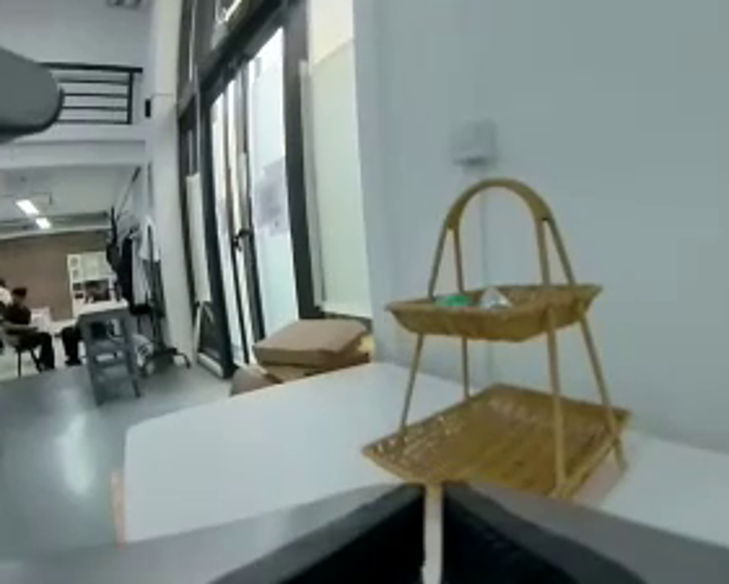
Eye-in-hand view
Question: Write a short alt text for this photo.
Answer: A two-tier wicker stand with an arched handle sits on a table near tall glass doors, with people seated in the background.

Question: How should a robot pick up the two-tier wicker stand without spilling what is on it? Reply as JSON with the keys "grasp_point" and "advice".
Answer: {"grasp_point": "the arched handle at the top", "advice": "Grip it gently, lift slowly and keep the stand level so the small items on the upper tier do not slide off."}

Question: Along the viewing direction, how far away is the basket at x=504, y=398, in m? Answer in JSON.
Answer: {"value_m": 0.54}

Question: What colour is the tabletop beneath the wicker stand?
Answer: White

